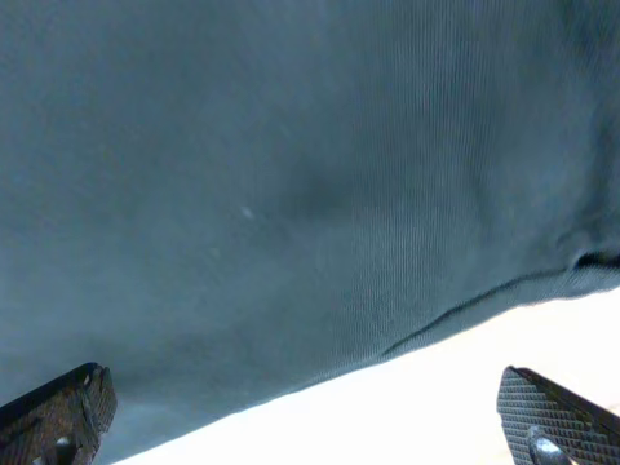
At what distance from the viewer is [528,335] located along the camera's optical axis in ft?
0.538

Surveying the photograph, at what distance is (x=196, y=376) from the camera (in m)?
0.181

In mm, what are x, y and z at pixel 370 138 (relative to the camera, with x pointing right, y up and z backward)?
(18, 28, -124)

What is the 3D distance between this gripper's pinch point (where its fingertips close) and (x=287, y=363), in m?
0.083

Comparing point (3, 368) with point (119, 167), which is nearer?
point (119, 167)

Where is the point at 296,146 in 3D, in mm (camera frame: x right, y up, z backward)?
(-4, 26, -125)

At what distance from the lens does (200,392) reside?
0.610 ft

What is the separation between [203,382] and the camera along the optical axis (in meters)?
0.183

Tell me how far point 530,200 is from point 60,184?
151 millimetres

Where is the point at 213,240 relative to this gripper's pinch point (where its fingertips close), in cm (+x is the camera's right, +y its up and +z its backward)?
(-3.2, 3.2, -4.9)

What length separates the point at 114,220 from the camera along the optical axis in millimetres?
140

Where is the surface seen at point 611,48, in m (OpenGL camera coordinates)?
(0.079, 0.048, -0.109)

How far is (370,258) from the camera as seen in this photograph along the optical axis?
146mm

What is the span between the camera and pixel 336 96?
0.118 m

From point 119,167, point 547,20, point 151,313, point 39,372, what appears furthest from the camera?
point 39,372

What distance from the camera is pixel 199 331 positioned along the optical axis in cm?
16.6

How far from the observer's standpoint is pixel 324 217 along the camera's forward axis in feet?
0.453

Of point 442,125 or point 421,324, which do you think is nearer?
point 442,125

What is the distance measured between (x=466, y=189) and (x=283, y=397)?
0.394ft

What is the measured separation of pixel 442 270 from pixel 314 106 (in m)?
0.073

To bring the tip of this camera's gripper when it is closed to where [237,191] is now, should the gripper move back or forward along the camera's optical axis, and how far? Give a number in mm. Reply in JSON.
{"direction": "forward", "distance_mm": 39}

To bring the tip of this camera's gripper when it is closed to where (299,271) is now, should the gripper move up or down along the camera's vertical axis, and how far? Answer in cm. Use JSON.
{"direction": "up", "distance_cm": 2.0}

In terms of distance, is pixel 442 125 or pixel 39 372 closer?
pixel 442 125

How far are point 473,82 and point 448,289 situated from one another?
7.3cm

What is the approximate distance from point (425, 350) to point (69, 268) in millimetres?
140

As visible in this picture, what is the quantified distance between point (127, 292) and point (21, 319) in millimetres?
49

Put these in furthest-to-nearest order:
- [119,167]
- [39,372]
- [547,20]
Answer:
[39,372]
[119,167]
[547,20]
